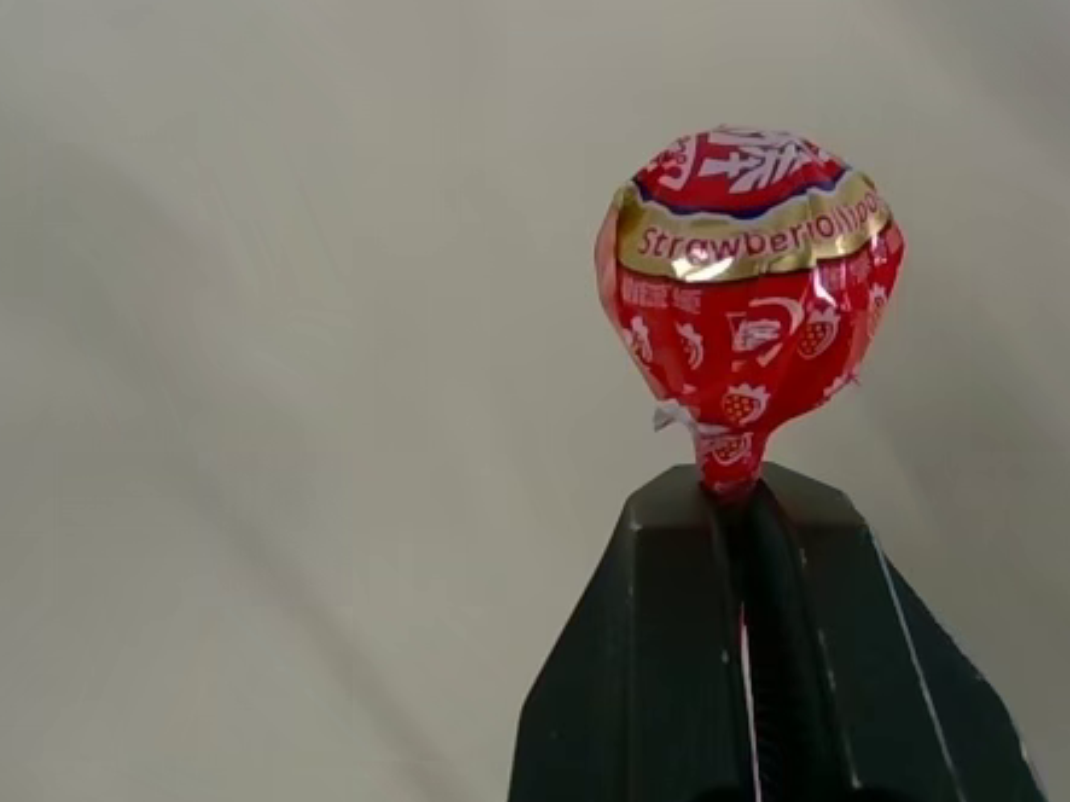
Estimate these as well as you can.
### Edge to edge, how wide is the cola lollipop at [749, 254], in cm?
about 2.7 cm

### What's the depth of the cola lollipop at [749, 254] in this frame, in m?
about 0.081 m

